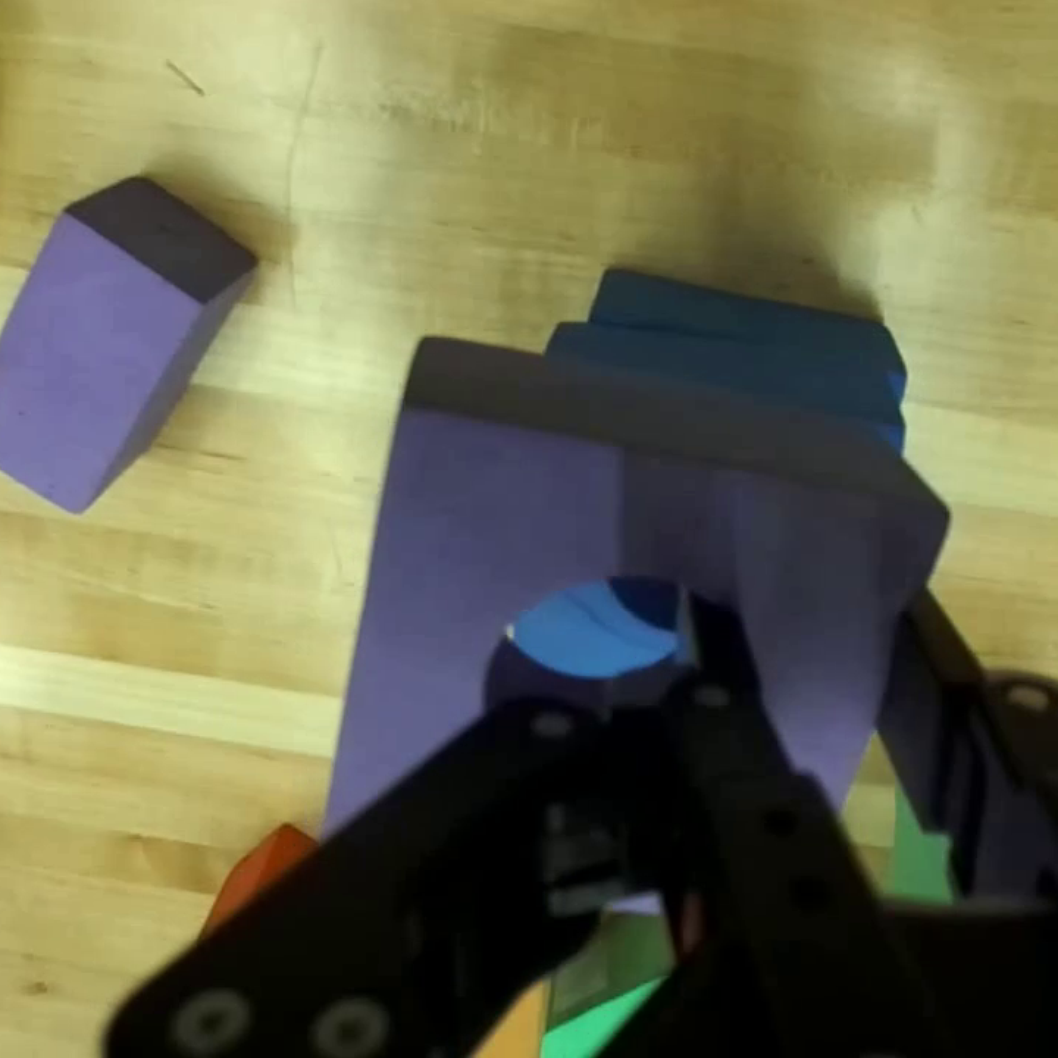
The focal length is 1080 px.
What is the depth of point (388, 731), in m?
0.16
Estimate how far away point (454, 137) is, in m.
0.26
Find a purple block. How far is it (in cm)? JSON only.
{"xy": [138, 281], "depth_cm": 25.0}
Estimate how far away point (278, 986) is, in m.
0.08
